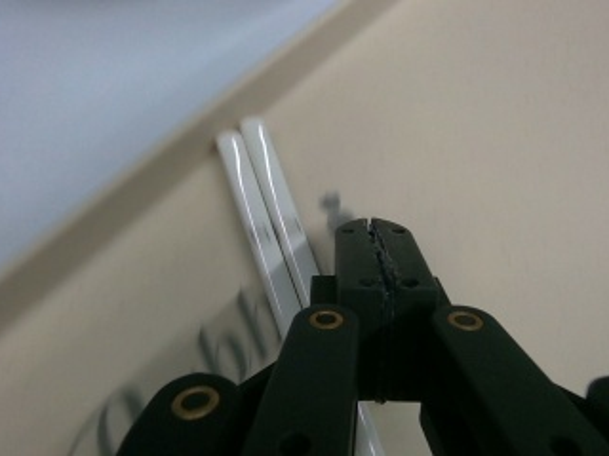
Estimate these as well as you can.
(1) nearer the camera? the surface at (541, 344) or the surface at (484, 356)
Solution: The surface at (484, 356)
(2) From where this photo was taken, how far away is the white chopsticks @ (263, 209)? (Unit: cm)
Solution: 12.2 cm
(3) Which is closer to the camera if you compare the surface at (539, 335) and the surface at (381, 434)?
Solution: The surface at (381, 434)
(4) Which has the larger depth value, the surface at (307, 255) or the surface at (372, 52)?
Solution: The surface at (372, 52)
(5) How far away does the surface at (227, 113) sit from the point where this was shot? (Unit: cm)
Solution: 12.4 cm
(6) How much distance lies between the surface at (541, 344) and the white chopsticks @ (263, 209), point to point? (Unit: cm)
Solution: 8.9 cm
